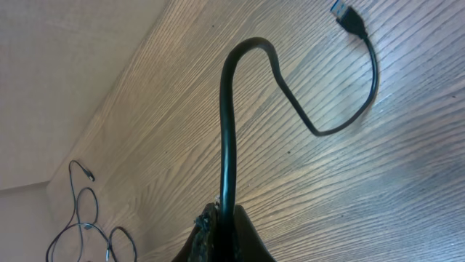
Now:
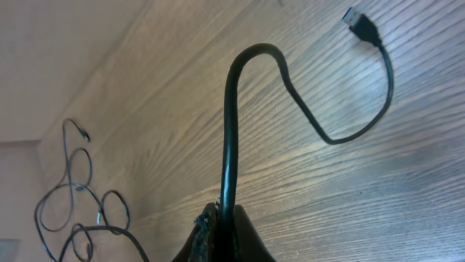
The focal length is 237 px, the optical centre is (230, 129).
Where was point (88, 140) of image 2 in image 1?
[92, 180]
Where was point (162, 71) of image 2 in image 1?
[154, 112]
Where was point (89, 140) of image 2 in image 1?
[93, 179]
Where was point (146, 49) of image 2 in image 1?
[139, 93]
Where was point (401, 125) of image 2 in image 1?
[370, 150]
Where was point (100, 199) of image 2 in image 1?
[108, 236]
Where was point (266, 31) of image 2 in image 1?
[241, 71]
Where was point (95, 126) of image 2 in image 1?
[98, 165]
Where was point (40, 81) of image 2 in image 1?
[45, 129]
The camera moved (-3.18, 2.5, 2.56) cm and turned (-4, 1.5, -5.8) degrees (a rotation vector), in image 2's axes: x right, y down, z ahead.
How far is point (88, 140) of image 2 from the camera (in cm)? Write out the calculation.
In image 1: (92, 180)
Lens distortion: small
With the camera's turn undone = (92, 180) rotated by (4, -1.5, 5.8) degrees = (81, 149)
Parallax in y = 149 - 140 = 9 px, too small to triangulate
Depth by eye: about 62.2 cm
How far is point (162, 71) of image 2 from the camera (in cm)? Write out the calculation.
In image 1: (154, 112)
Lens distortion: small
With the camera's turn undone = (154, 112) rotated by (4, -1.5, 5.8) degrees = (149, 87)
Parallax in y = 87 - 71 = 16 px
Pixels from centre = 87 - 129 = -42 px
Depth = (focal length * move down - pixels from centre * move ahead) / parallax = (237 * 2.5 - (-42) * 2.56) / 16 = (592.5 - (-107.52)) / 16 = 700.02 / 16 = 43.8 cm
